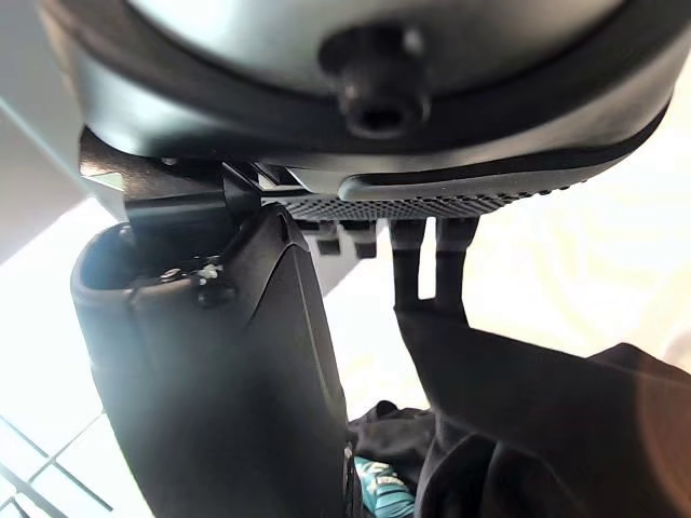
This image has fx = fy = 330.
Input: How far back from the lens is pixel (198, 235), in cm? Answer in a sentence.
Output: Pixel (198, 235) sits 6.4 centimetres from the camera.
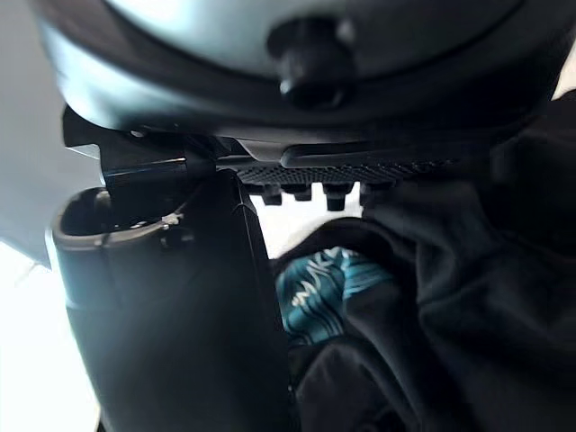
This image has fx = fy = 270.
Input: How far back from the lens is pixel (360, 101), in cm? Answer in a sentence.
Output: Pixel (360, 101) sits 5.2 centimetres from the camera.
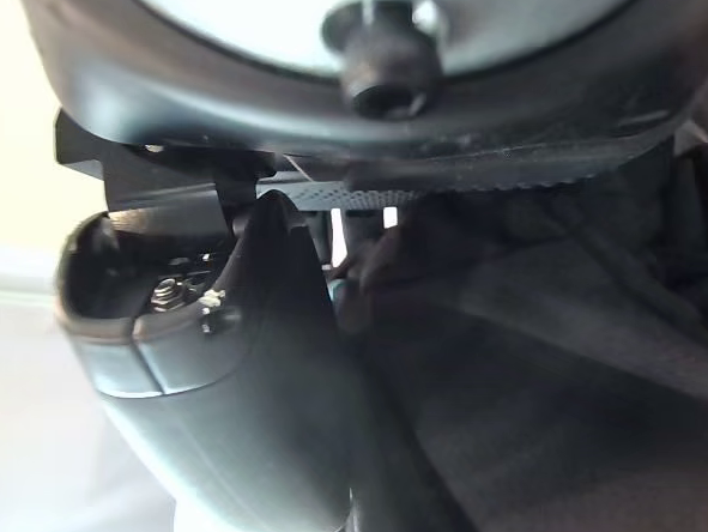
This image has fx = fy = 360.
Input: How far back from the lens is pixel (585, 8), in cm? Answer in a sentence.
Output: Pixel (585, 8) sits 4.2 centimetres from the camera.
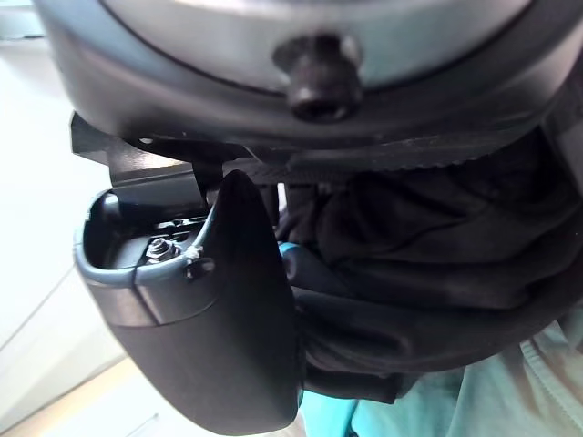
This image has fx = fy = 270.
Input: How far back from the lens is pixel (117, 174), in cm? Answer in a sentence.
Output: Pixel (117, 174) sits 6.3 centimetres from the camera.
